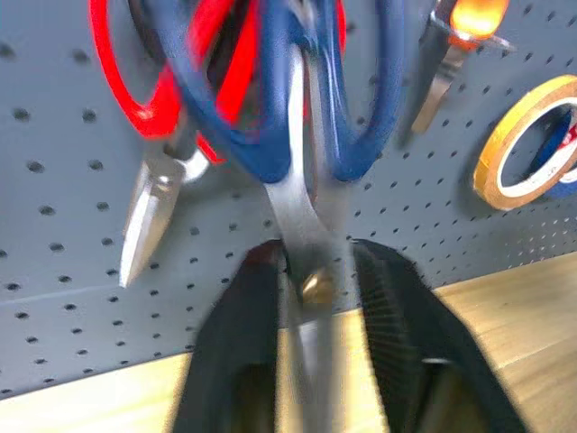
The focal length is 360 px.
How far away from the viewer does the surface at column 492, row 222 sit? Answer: 34.6 centimetres
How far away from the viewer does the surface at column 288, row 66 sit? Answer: 9.4 centimetres
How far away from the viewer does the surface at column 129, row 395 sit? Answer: 25.2 centimetres
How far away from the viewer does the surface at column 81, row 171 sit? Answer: 16.9 centimetres
